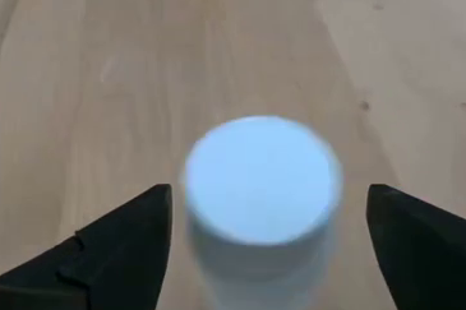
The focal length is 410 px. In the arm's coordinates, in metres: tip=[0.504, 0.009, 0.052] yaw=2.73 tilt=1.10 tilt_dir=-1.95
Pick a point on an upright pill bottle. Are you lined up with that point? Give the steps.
Upright pill bottle: at (262, 216)
Spot straight below the gripper: (267, 200)
Gap right in the image ≈ -0.002 m
Gap up in the image ≈ -0.013 m
Image right, in the arm's axes = (cos(yaw), sin(yaw)) = (cos(2.73), sin(2.73)) = (-0.916, 0.400)
Image up, in the arm's axes = (-sin(yaw), cos(yaw)) = (-0.400, -0.916)
Move = gap right · image right + gap up · image up = -0.002 · (-0.916, 0.400) + (-0.013) · (-0.400, -0.916) = (0.007, 0.011) m
Target = tip + move = (0.504, 0.009) + (0.007, 0.011) = (0.511, 0.020) m
Distance to move = √(0.007² + 0.011²) = 0.013 m
Lined up (within 0.02 m)? 0.013 < 0.02, so yes
